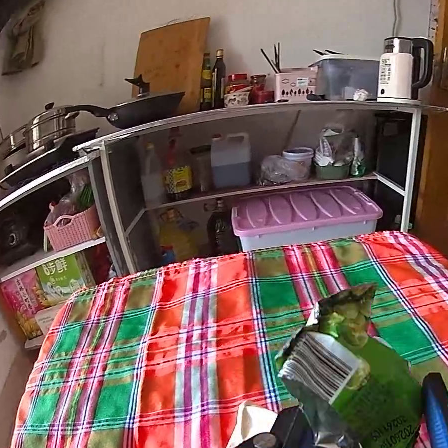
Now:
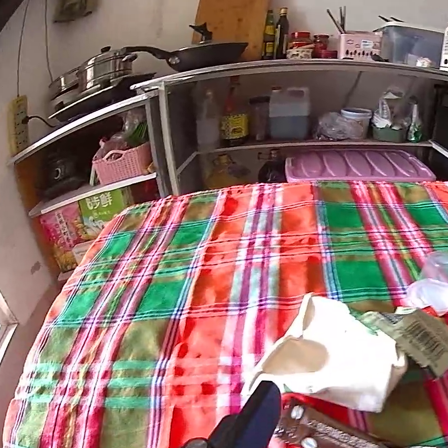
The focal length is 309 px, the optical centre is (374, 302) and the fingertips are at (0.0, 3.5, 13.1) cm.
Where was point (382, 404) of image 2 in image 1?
out of view
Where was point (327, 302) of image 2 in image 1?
[261, 410]
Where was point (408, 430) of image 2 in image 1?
out of view
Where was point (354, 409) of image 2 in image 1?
out of view
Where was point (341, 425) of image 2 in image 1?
out of view
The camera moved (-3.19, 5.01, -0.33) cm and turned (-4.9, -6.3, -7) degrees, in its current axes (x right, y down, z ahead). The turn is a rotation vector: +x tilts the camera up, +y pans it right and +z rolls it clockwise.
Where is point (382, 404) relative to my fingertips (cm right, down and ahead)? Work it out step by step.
In image 1: out of view, so can't triangulate
Depth ≈ 15.9 cm
Right of the camera ≈ 0.4 cm
Down from the camera ≈ 5.4 cm
From the fingertips = (right, down, depth) - fingertips = (0.4, 5.4, 15.9) - (0.0, 3.5, 13.1) = (0.4, 1.9, 2.8) cm
Between the fingers? no
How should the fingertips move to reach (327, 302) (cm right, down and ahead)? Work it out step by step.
In image 1: (261, 410)
Lens distortion: too large to triangulate
Depth ≈ 21.2 cm
Right of the camera = (x - centre x) * depth / focal length = (327 - 374) * 21.2 / 309 = -3.2 cm
Down from the camera = (y - centre y) * depth / focal length = (302 - 302) * 21.2 / 309 = 0.0 cm
From the fingertips = (right, down, depth) - fingertips = (-3.2, 0.0, 21.2) - (0.0, 3.5, 13.1) = (-3.2, -3.5, 8.1) cm
Between the fingers? no
